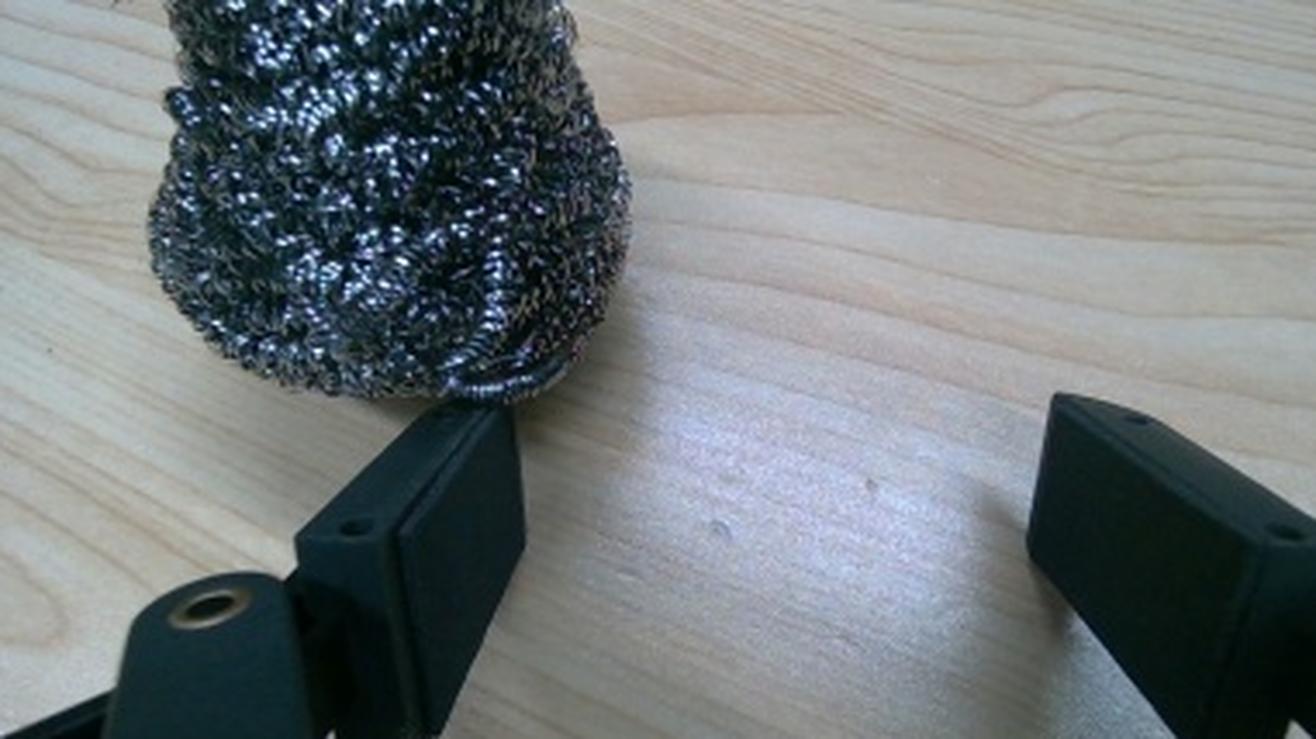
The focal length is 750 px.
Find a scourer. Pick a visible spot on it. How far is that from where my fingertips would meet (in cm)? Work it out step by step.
Where the fingertips would meet: pixel (776, 457), depth ~ 11.2 cm
Scourer: pixel (392, 208), depth ~ 7.7 cm
Forward = object depth - fingertip depth = 7.7 - 11.2 = -3.5 cm
Right of the fingertips ~ -4.2 cm
Down from the fingertips ~ -2.8 cm
Total distance = sqrt(forward**2 + right**2 + down**2) = sqrt((-3.5)**2 + (-4.2)**2 + (-2.8)**2) = 6.1 cm
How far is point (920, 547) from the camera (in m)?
0.11
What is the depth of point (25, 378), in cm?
12.0
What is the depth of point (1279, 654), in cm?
6.3
